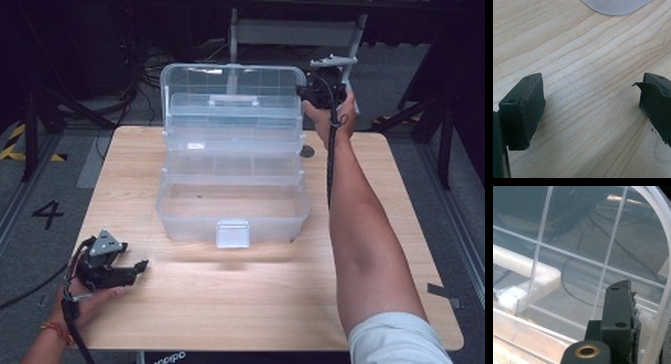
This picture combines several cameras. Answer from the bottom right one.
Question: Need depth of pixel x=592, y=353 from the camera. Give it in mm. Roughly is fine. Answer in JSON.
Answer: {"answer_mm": 70}

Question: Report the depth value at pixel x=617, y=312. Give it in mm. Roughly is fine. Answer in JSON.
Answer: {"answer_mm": 86}

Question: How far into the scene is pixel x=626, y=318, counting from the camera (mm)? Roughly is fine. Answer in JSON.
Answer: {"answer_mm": 83}

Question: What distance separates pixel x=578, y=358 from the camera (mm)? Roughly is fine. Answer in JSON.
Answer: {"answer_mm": 69}

